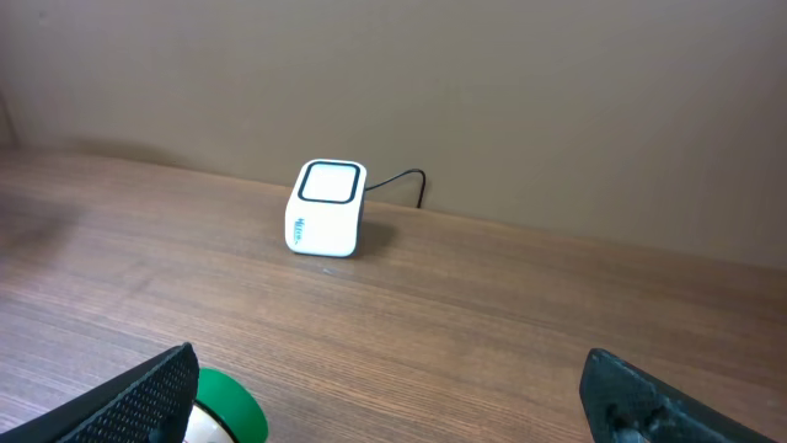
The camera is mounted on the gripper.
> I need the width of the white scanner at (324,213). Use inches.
3.6
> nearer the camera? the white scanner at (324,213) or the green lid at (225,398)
green lid
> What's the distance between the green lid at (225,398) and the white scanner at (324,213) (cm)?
27.5
